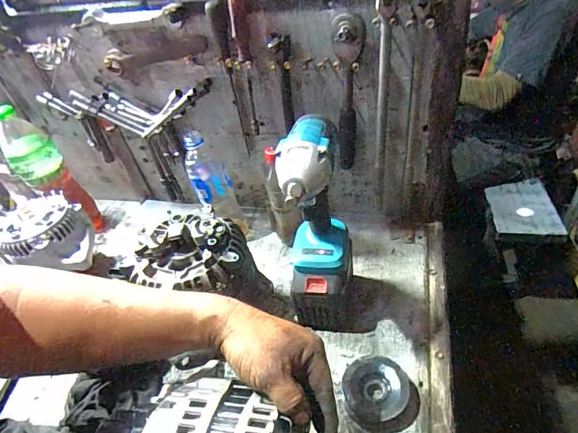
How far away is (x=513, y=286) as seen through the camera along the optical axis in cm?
152.4

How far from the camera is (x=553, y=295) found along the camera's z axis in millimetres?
1429

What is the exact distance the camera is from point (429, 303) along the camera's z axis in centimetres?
57.4

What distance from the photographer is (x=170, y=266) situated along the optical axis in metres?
0.505

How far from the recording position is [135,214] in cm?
84.1

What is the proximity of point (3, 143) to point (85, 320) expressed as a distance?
494mm

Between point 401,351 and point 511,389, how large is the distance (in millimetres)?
1174

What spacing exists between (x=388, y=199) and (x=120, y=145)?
0.517 metres

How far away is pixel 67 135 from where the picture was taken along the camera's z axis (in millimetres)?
794

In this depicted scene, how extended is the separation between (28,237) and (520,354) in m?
1.587

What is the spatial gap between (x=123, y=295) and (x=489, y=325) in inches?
60.76

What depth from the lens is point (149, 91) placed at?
679 mm

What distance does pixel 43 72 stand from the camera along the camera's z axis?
71.3 cm

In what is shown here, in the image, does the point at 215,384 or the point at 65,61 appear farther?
the point at 65,61

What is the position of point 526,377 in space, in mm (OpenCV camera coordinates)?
(872, 589, 1372)

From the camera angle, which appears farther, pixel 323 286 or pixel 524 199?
pixel 524 199

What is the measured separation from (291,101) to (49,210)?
0.437m

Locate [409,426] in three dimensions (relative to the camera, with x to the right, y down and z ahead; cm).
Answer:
(14.3, 24.8, 45.0)

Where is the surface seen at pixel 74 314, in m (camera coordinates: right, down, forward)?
(-0.196, 0.091, 0.372)

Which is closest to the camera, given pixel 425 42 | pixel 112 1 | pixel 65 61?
pixel 425 42

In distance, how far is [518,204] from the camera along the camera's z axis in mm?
1293

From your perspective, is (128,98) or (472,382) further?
(472,382)

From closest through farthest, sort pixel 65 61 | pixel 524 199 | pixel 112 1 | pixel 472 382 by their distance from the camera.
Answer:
pixel 112 1, pixel 65 61, pixel 524 199, pixel 472 382
